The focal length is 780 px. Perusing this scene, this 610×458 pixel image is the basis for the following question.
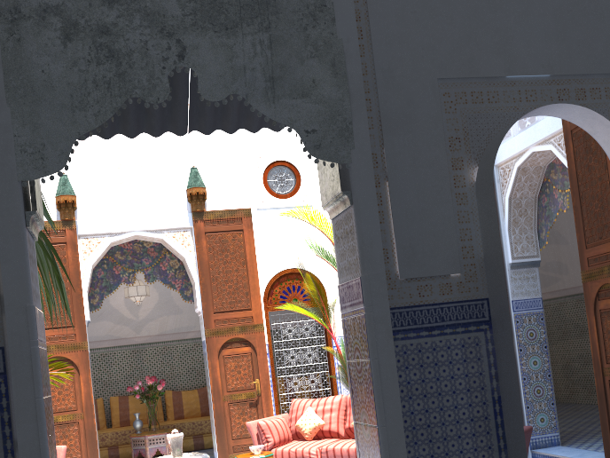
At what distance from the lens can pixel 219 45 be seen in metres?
2.69

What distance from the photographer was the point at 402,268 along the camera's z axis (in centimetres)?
300

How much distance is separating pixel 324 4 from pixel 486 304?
1278 millimetres

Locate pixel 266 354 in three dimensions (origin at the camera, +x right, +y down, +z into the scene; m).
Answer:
(-0.37, 1.21, 7.40)

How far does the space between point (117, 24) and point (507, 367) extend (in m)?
1.86

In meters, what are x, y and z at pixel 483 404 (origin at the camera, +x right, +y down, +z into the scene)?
(0.70, 0.68, 2.99)

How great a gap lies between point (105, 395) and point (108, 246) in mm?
2696

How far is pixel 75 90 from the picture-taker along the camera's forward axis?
2548 mm

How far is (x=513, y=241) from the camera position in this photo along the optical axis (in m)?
6.29

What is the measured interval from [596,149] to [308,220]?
2897 mm

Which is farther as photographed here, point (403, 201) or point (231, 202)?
point (231, 202)

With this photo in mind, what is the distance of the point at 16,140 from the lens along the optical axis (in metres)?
2.48

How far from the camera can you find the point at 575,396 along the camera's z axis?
9.40 meters

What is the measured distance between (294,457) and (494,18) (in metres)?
3.96

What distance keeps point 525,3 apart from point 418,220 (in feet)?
3.41

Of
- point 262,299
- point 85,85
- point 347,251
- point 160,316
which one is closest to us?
point 85,85

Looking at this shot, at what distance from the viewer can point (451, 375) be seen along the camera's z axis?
2.98 meters

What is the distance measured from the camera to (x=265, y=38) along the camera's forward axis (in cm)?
272

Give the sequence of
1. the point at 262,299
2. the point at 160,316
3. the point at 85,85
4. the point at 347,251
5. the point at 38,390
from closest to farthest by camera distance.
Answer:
1. the point at 38,390
2. the point at 85,85
3. the point at 347,251
4. the point at 262,299
5. the point at 160,316

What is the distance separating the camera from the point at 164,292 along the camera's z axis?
9.62m

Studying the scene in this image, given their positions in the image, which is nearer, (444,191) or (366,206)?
(366,206)

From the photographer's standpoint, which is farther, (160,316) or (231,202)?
(160,316)

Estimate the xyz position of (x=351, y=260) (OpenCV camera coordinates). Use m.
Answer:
(0.17, 0.11, 2.78)
